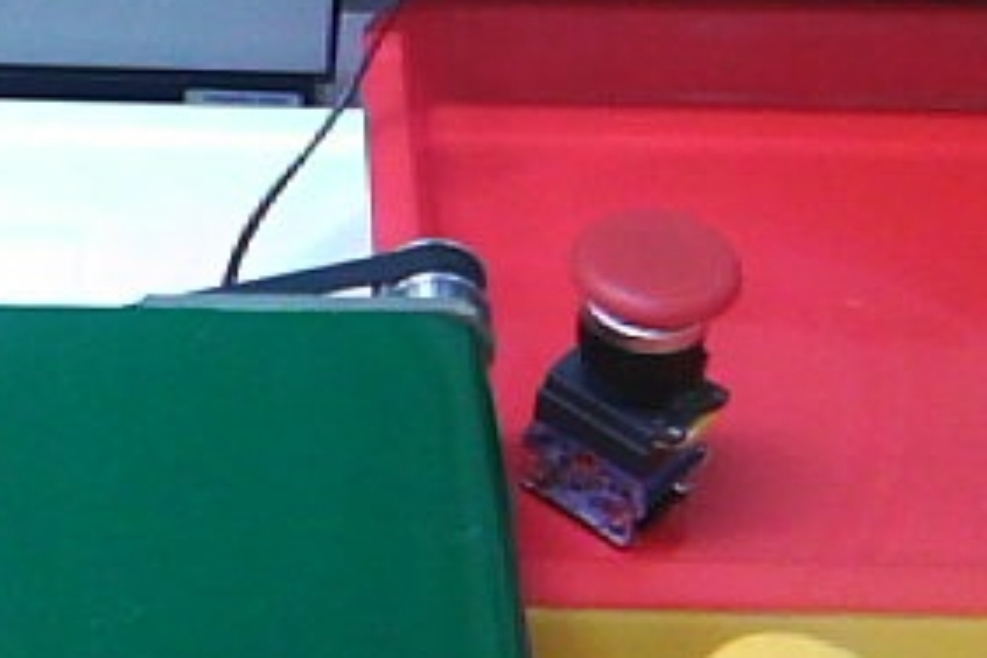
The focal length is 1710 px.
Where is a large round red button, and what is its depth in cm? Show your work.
Position in the image: (663, 271)
Edges: (575, 271), (740, 271)
Size in the image = 740 - 575 = 165 px
Real size ≈ 3.6 cm
Distance from the camera = focal length · real size / size in the image = 1710 · 3.6 / 165 = 37.3 cm
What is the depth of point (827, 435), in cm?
45.4
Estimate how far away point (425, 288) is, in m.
0.39
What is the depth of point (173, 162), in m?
0.55
